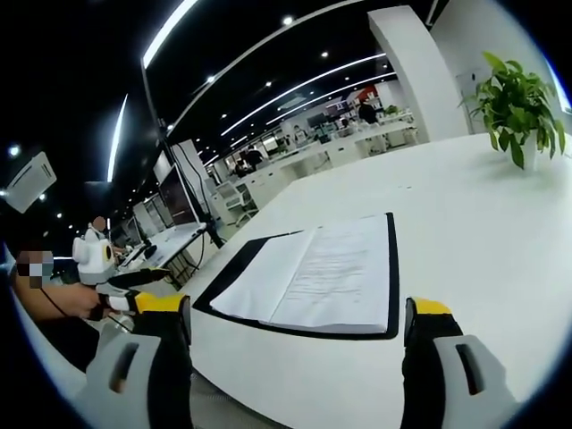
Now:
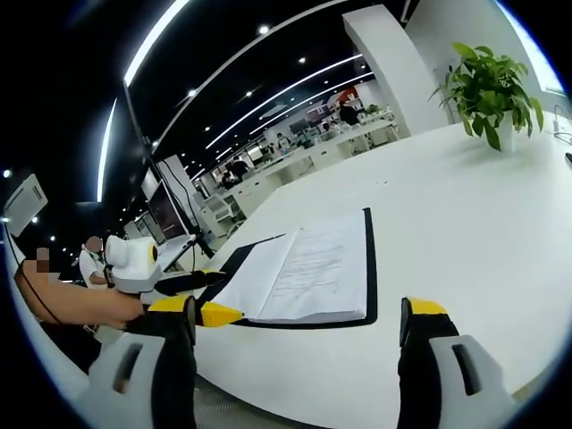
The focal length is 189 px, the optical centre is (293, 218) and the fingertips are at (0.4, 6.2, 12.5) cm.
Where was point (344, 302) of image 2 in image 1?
[367, 313]
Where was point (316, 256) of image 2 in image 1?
[336, 260]
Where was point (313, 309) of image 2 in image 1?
[332, 319]
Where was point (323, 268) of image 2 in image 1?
[343, 273]
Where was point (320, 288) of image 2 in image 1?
[340, 295]
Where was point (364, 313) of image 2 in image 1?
[385, 326]
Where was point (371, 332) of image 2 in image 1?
[390, 347]
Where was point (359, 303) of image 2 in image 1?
[382, 316]
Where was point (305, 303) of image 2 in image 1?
[323, 310]
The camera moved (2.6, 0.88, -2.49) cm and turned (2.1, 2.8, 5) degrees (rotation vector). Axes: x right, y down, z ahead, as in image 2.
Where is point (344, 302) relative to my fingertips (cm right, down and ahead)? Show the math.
Same point in image 1: (367, 313)
Lens distortion: too large to triangulate
Estimated depth ≈ 24.3 cm
Right of the camera ≈ 7.3 cm
Down from the camera ≈ 11.9 cm
From the fingertips = (right, down, depth) − fingertips = (7.3, 11.9, 24.3) − (0.4, 6.2, 12.5) = (6.9, 5.7, 11.8) cm
Between the fingers? no
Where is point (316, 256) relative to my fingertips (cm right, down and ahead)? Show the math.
Same point in image 1: (336, 260)
Lens distortion: too large to triangulate
Estimated depth ≈ 38.4 cm
Right of the camera ≈ 4.9 cm
Down from the camera ≈ 8.0 cm
From the fingertips = (right, down, depth) − fingertips = (4.9, 8.0, 38.4) − (0.4, 6.2, 12.5) = (4.5, 1.8, 25.9) cm
Between the fingers? no
